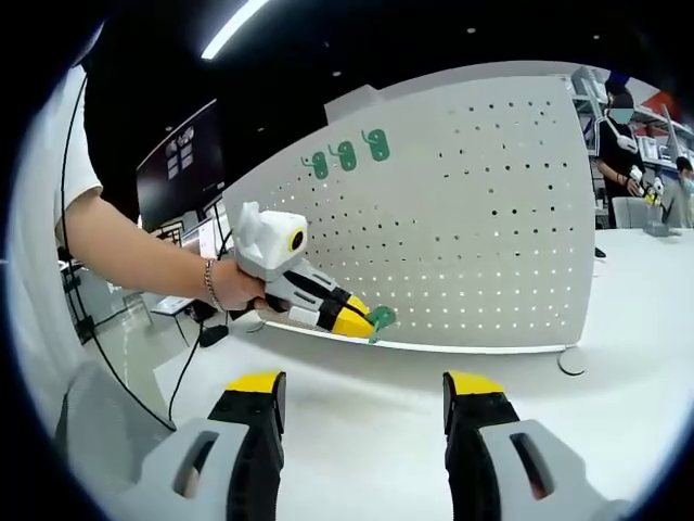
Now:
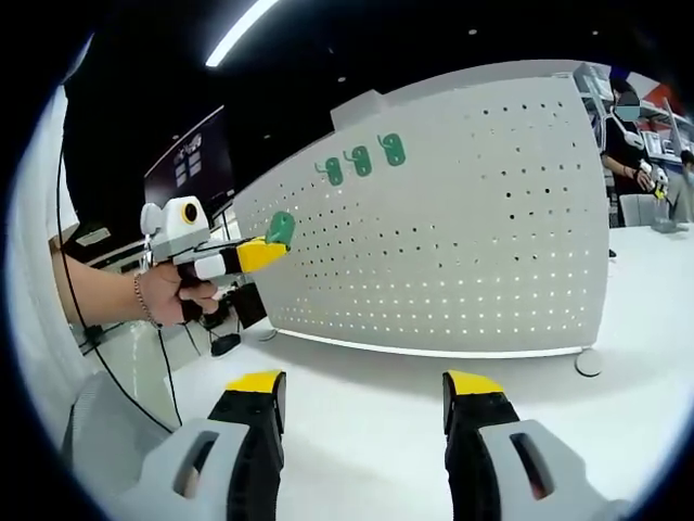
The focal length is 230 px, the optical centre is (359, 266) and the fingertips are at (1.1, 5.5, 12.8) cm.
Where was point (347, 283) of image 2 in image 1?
[331, 275]
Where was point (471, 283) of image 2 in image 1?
[452, 278]
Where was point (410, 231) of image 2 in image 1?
[392, 225]
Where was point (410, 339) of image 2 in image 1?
[394, 332]
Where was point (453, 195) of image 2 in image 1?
[436, 191]
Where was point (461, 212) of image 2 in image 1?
[443, 207]
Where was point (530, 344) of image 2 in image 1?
[513, 341]
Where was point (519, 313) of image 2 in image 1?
[501, 309]
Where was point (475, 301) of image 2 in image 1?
[457, 295]
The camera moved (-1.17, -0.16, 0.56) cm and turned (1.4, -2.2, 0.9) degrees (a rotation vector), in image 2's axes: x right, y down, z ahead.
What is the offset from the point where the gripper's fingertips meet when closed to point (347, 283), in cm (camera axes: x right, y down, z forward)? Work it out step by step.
Match in image 1: (331, 275)
Lens distortion: small
With the camera's turn undone = (331, 275) rotated by (-1.4, 2.2, -0.9) degrees = (340, 281)
Parallax in x = 340 - 347 = -7 px, too small to triangulate
Estimated depth ≈ 39.0 cm
Right of the camera = (x - centre x) * depth / focal length = (347 - 359) * 39.0 / 230 = -2.0 cm
Down from the camera = (y - centre y) * depth / focal length = (283 - 266) * 39.0 / 230 = 2.9 cm
Offset = (right, down, depth) - fingertips = (-2.0, 2.9, 39.0) - (1.1, 5.5, 12.8) = (-3.1, -2.6, 26.2) cm
Would the fingertips close on that exact spot? no
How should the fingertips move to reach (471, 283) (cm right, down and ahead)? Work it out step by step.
Match in image 1: (452, 278)
Lens distortion: small
With the camera's turn undone = (452, 278) rotated by (-1.4, 2.2, -0.9) degrees = (463, 282)
Parallax in x = 463 - 471 = -8 px, too small to triangulate
Estimated depth ≈ 27.7 cm
Right of the camera ≈ 14.6 cm
Down from the camera ≈ 2.3 cm
Offset = (right, down, depth) - fingertips = (14.6, 2.3, 27.7) - (1.1, 5.5, 12.8) = (13.5, -3.2, 14.9) cm
Would the fingertips close on that exact spot? no
